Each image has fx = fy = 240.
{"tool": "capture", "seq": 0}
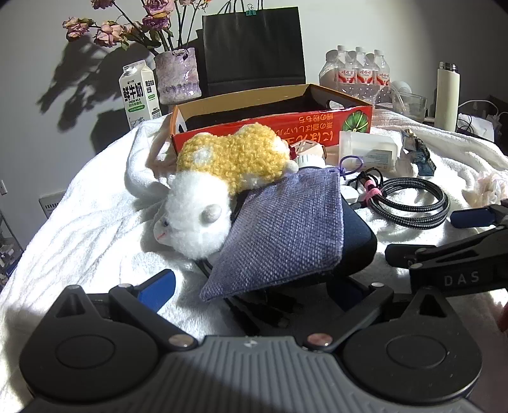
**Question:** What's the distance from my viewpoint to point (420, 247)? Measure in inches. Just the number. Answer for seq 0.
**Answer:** 5.0

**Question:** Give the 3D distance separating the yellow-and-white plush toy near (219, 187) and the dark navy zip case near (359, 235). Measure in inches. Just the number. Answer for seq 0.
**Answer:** 4.3

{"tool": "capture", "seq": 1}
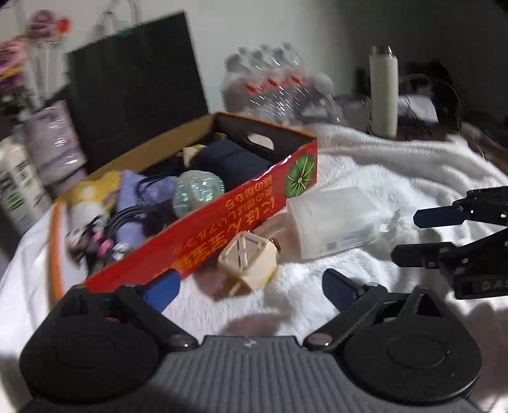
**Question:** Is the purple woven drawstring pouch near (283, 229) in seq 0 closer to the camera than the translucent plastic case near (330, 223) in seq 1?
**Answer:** Yep.

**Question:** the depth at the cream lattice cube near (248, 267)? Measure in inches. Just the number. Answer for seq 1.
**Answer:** 7.5

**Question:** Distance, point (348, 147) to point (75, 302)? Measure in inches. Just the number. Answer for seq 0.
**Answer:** 12.2

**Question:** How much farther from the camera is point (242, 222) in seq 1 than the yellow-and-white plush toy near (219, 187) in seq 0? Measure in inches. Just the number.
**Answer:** 2.2

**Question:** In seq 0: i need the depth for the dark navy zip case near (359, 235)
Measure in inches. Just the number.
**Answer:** 4.9

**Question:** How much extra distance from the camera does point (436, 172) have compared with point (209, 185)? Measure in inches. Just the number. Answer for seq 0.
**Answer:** 2.5

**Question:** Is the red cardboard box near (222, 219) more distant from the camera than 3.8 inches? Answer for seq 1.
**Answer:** Yep.

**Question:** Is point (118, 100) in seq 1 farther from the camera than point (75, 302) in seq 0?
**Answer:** Yep.

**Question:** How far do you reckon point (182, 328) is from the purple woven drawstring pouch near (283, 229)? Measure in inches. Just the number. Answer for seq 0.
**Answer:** 3.6

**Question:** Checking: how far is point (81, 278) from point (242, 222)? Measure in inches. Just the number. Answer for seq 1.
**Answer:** 7.5

